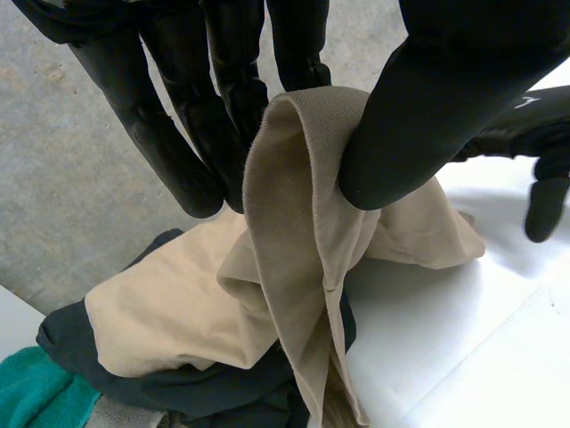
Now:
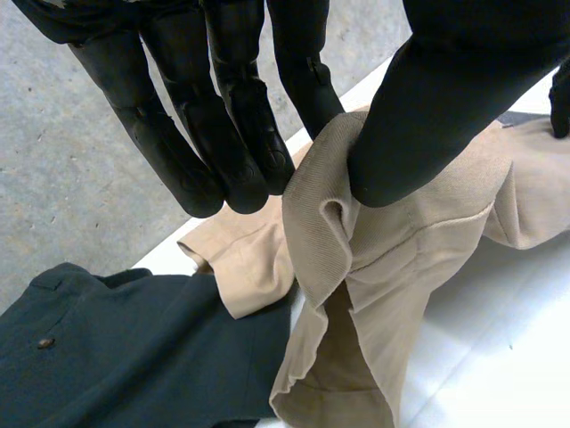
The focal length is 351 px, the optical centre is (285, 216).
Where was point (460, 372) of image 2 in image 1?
[511, 321]
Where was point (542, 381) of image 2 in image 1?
out of view
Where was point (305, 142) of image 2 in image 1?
hidden
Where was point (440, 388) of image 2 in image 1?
[495, 331]
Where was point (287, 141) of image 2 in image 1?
hidden
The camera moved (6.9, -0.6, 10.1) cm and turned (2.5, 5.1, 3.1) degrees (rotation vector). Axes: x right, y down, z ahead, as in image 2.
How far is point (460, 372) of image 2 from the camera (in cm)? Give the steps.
Same point in image 1: (511, 321)
Lens distortion: small
Corrected for the turn = (511, 321) rotated by (-2.5, -5.1, -3.1) degrees = (477, 321)
Shift in y = 321 - 372 = -51 px
Pixels from centre = 321 - 216 = 105 px
Depth = (focal length * move down - pixels from centre * move ahead) / shift = (351 * (-0.6) - 105 * 10.1) / (-51) = (-210.6 - 1060.5) / (-51) = -1271.1 / (-51) = 24.9 cm
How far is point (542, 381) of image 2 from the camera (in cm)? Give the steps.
Same point in image 1: out of view, so can't triangulate
Depth by eye ~ 22.3 cm
